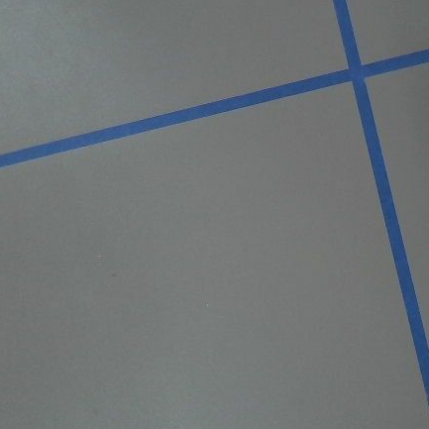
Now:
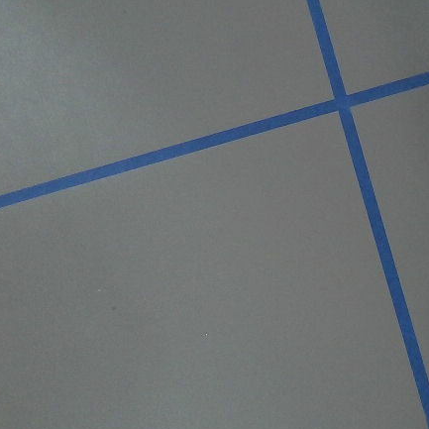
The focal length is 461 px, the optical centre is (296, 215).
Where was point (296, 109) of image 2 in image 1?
[308, 77]
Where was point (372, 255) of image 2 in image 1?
[379, 230]
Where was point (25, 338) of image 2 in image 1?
[21, 302]
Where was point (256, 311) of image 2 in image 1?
[259, 283]
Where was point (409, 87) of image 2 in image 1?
[426, 60]
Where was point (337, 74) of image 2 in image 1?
[352, 43]
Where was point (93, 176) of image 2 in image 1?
[96, 139]
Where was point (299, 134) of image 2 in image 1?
[310, 103]
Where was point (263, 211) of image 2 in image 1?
[270, 182]
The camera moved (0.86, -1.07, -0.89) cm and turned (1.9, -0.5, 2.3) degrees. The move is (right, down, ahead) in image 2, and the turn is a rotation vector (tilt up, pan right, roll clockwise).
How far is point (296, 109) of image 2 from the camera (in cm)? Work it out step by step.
Match in image 1: (308, 77)
Lens distortion: small
Without the rotation = (308, 77) rotated by (-1.9, 0.5, -2.3) degrees = (307, 93)
Shift in y = 93 - 109 = -16 px
Pixels from centre = 93 - 215 = -122 px
Depth = (focal length × move down - pixels from centre × move ahead) / shift = (461 × (-1.07) - (-122) × (-0.89)) / (-16) = (-493.27 - 108.58) / (-16) = -601.85 / (-16) = 37.6 cm
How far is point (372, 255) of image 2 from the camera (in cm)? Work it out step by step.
Match in image 1: (379, 230)
Lens distortion: small
Without the rotation = (379, 230) rotated by (-1.9, 0.5, -2.3) degrees = (384, 242)
Shift in y = 242 - 255 = -13 px
Pixels from centre = 242 - 215 = 27 px
Depth = (focal length × move down - pixels from centre × move ahead) / shift = (461 × (-1.07) - 27 × (-0.89)) / (-13) = (-493.27 - (-24.03)) / (-13) = -469.24 / (-13) = 36.1 cm
